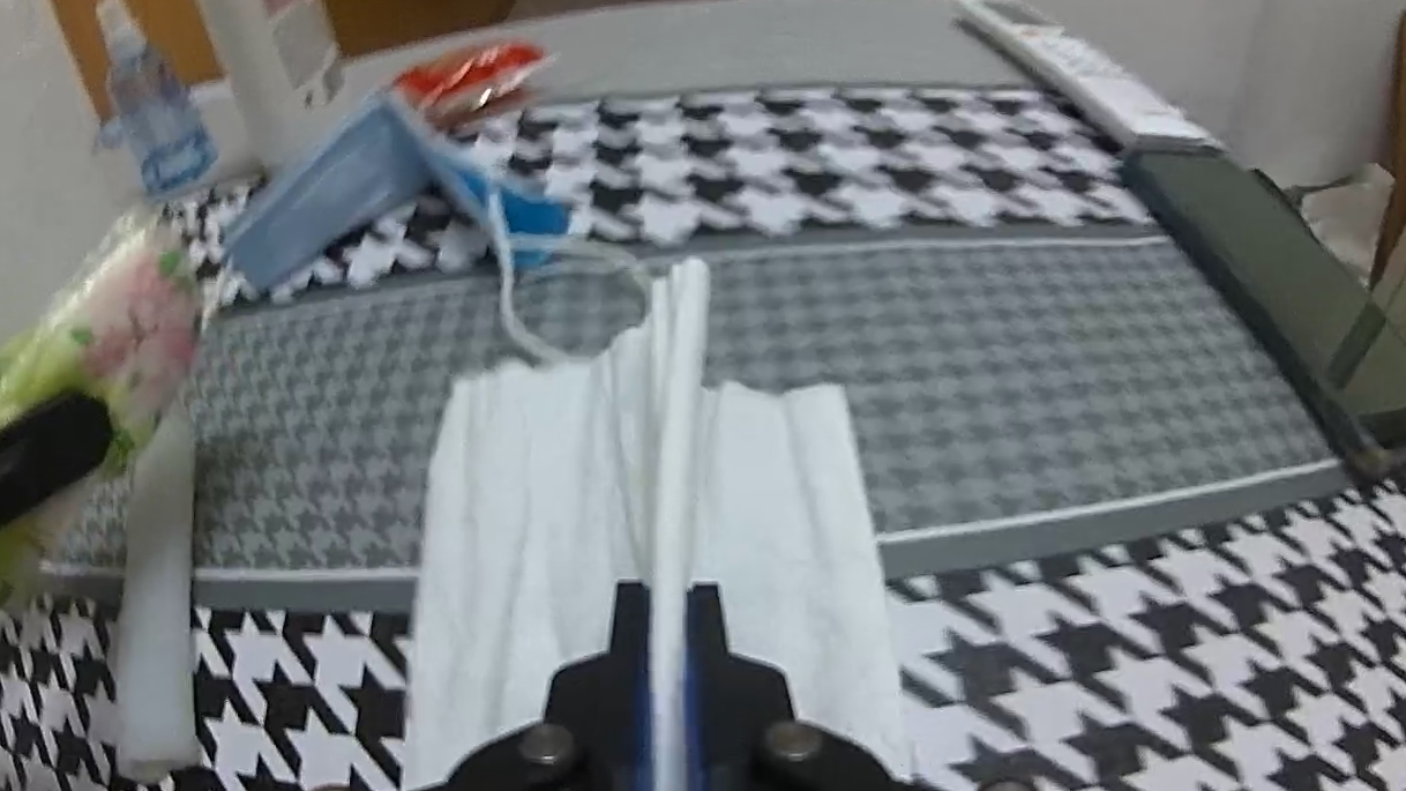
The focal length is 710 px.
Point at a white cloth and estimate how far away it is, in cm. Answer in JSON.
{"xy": [577, 477], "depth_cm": 14.8}
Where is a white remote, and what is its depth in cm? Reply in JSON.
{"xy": [1070, 66], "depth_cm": 27.3}
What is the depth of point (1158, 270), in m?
0.196
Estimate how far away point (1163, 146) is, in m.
0.231
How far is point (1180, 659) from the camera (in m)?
0.116
